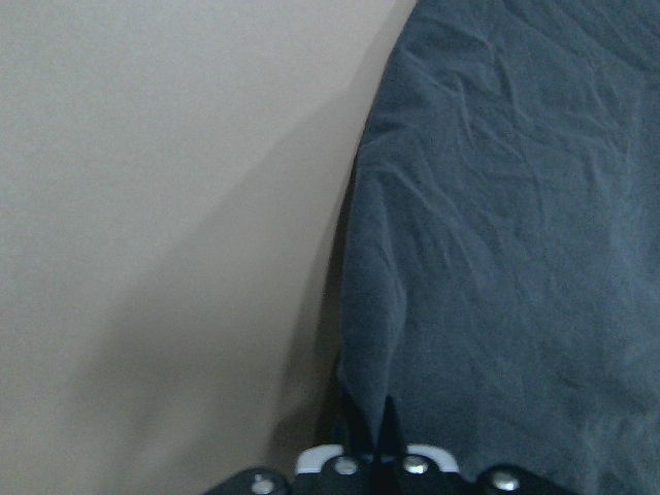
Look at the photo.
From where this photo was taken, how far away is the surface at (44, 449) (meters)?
0.133 m

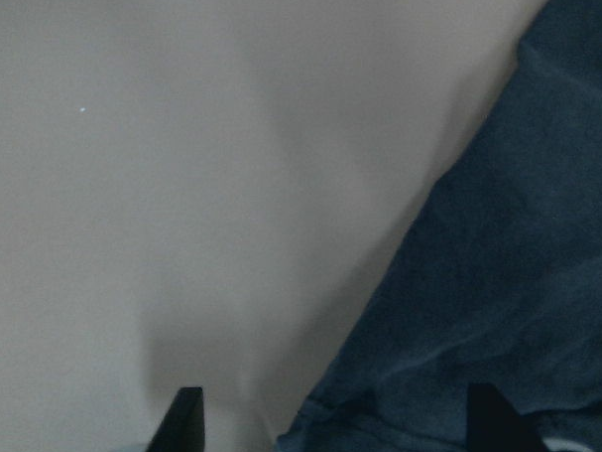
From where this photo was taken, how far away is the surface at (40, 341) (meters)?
0.169 m

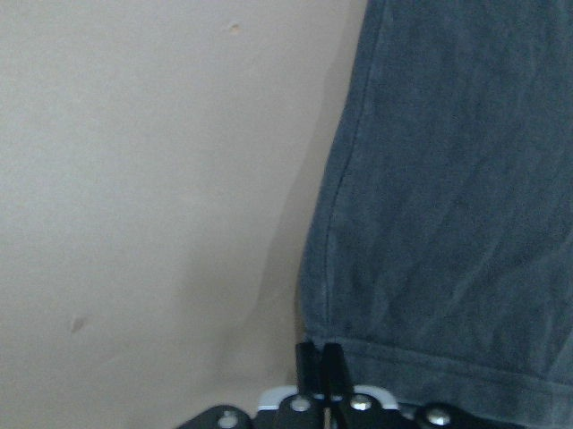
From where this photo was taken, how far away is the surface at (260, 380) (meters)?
0.166 m

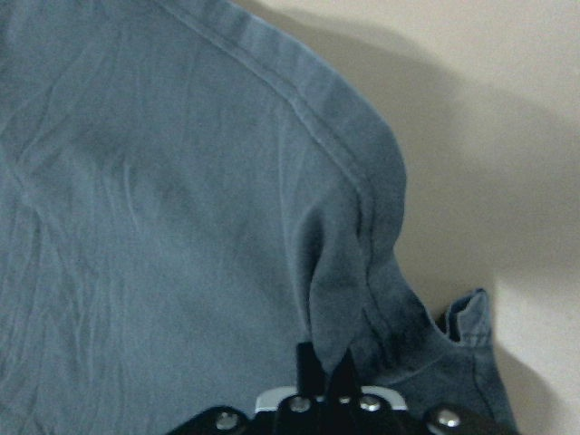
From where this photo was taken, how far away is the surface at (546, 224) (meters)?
0.148 m

